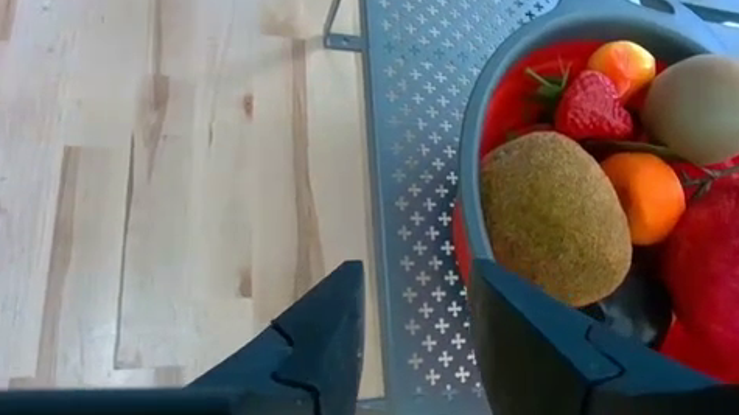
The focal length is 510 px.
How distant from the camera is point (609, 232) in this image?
0.189 metres

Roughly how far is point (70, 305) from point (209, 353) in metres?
0.094

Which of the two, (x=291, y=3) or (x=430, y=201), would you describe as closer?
(x=430, y=201)

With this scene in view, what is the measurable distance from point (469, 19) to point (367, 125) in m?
0.103

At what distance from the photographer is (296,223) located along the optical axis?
38.9 centimetres

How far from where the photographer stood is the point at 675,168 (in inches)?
9.01

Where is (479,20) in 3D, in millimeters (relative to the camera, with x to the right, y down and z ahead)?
(71, -120, 323)

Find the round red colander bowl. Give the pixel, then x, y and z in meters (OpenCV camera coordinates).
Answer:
(567, 17), at (0.092, -0.088, 0.231)

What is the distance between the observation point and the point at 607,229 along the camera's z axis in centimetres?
18.9

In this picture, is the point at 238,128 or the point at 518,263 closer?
the point at 518,263

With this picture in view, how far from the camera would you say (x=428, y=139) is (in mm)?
286

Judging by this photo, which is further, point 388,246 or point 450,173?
point 450,173

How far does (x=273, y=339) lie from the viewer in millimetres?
71

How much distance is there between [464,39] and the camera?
1.028 feet

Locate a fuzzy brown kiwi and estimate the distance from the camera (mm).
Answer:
[553, 216], 186 mm

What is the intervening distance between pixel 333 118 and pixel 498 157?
245mm

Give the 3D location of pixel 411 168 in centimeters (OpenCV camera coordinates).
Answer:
(2.3, -2.1, 27.7)

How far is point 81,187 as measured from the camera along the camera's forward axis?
354mm

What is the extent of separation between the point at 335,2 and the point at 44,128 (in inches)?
9.22
